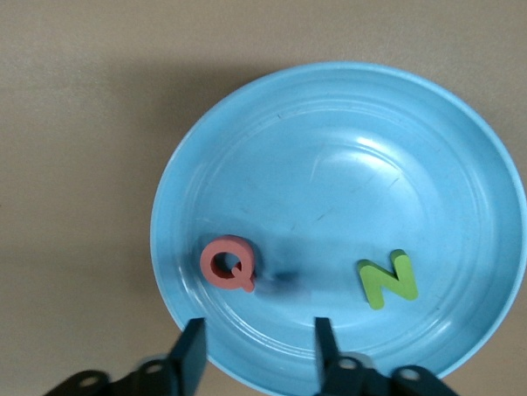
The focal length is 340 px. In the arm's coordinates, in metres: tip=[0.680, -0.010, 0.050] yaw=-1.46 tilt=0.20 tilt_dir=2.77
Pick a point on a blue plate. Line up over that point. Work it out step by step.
Blue plate: at (334, 165)
Going straight down, the gripper lands at: (270, 286)
Error right in the image ≈ 0.036 m
Error up in the image ≈ 0.074 m
Image right, in the arm's axes = (cos(yaw), sin(yaw)) = (cos(-1.46), sin(-1.46)) = (0.111, -0.994)
Image up, in the arm's axes = (-sin(yaw), cos(yaw)) = (0.994, 0.111)
Move = error right × image right + error up × image up = 0.036 × (0.111, -0.994) + 0.074 × (0.994, 0.111) = (0.078, -0.028) m
Target = tip + move = (0.680, -0.010) + (0.078, -0.028) = (0.758, -0.038) m
Length of the move = √(0.078² + (-0.028)²) = 0.083 m
Lined up before the move (within 0.02 m)? 0.083 ≥ 0.02, so no
